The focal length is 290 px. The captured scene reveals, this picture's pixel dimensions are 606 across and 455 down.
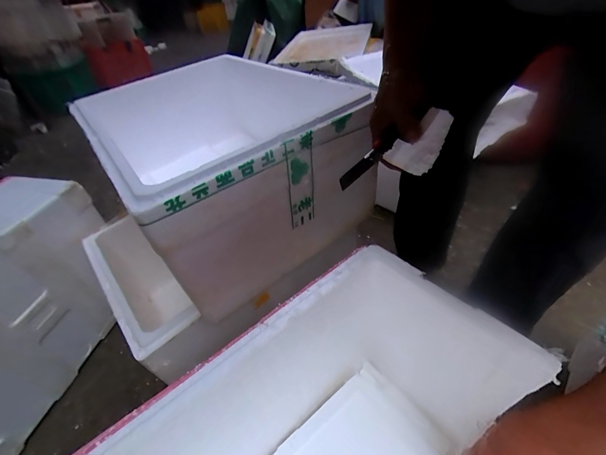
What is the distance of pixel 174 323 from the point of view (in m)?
0.55

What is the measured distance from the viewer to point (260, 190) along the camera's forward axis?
42.9 centimetres

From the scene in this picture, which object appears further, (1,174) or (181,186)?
(1,174)

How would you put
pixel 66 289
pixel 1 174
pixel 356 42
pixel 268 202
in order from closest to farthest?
pixel 268 202 → pixel 66 289 → pixel 356 42 → pixel 1 174

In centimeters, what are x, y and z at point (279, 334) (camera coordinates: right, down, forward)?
(-2.7, 12.4, 34.2)

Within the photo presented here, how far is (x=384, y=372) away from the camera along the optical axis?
1.733 feet

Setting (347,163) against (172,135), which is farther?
(172,135)

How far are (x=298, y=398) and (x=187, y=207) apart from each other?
0.34m

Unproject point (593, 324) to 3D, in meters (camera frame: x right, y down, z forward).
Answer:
(0.790, 0.263, 0.802)

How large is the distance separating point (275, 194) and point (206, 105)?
0.64 m

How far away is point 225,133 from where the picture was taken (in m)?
1.00

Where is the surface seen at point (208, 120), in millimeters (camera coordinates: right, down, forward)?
(-308, -352, 956)

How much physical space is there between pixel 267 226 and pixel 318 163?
13.3cm

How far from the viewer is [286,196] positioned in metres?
0.47

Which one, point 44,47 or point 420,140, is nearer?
point 420,140

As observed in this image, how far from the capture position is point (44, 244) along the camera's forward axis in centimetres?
70.4

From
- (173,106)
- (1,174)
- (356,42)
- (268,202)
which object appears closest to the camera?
(268,202)

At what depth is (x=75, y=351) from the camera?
2.595 feet

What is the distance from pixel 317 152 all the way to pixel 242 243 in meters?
0.18

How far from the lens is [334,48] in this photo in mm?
1663

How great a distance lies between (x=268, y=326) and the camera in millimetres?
351

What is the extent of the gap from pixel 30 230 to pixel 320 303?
0.72m

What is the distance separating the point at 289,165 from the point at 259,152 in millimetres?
55
